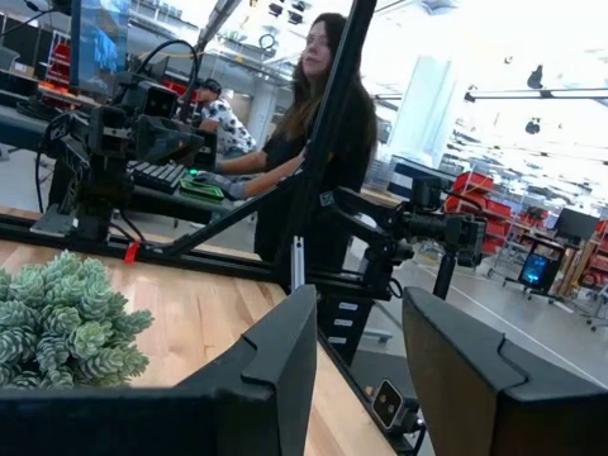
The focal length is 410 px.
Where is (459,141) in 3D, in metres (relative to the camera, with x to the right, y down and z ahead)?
(1.973, -1.101, 5.117)

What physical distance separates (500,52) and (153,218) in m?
4.858

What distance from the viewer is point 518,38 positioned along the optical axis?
14.728ft

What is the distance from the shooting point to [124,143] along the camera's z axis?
1.832 ft

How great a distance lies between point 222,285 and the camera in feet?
2.482

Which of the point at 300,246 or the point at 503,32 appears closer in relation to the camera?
the point at 300,246

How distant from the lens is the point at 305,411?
85mm

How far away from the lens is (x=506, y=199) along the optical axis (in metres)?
5.050

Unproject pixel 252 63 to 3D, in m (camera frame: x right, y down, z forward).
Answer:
(-0.628, -2.025, 5.108)

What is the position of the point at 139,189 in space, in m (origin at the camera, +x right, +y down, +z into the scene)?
(-0.408, -0.096, 1.044)

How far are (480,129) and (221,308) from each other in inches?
201.65

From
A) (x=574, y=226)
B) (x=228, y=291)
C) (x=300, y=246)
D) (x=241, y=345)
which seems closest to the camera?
(x=241, y=345)

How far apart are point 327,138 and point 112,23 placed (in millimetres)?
796

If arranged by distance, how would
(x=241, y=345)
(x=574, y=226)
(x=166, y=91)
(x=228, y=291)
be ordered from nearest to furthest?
(x=241, y=345) < (x=166, y=91) < (x=228, y=291) < (x=574, y=226)

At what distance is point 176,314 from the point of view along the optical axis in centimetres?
59.5

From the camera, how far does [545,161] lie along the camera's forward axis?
4.786 m

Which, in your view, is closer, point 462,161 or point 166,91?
point 166,91

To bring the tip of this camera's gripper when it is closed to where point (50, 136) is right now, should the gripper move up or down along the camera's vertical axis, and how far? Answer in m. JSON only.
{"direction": "up", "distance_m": 0.205}

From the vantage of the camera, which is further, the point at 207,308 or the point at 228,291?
the point at 228,291

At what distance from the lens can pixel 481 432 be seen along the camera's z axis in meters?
0.063

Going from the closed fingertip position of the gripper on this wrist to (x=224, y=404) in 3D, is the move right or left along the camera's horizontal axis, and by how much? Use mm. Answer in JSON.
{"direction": "left", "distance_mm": 22}

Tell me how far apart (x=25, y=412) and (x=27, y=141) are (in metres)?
1.111

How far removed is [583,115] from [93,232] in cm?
509.7

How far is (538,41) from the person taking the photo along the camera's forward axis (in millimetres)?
4379

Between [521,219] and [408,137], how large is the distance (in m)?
1.736

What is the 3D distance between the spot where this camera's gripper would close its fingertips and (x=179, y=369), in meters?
0.420

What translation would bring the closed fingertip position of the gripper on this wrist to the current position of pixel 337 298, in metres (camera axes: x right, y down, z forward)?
(0.060, 0.137, 0.804)
